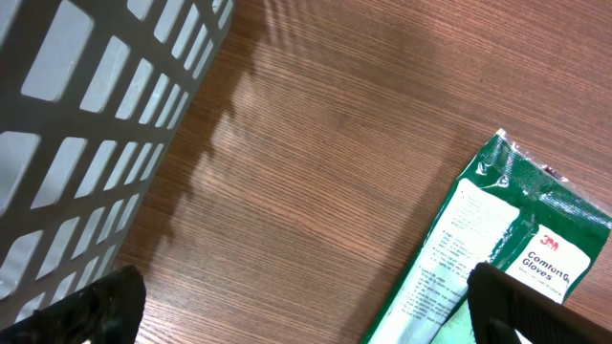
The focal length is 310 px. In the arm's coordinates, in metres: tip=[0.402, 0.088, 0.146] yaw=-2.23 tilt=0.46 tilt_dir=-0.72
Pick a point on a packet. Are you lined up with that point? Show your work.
Packet: at (517, 221)
Where the gripper would land: (300, 215)
Gap right in the image ≈ 0.172 m
Gap up in the image ≈ -0.003 m
Image right, in the arm's axes = (cos(yaw), sin(yaw)) = (cos(-2.23), sin(-2.23)) = (-0.612, -0.790)
Image up, in the arm's axes = (-sin(yaw), cos(yaw)) = (0.790, -0.612)
Move = gap right × image right + gap up × image up = 0.172 × (-0.612, -0.790) + (-0.003) × (0.790, -0.612) = (-0.108, -0.134) m
Target = tip + move = (0.402, 0.088) + (-0.108, -0.134) = (0.294, -0.046) m
Distance to move = √((-0.108)² + (-0.134)²) = 0.172 m
Lined up (within 0.02 m)? 0.172 ≥ 0.02, so no
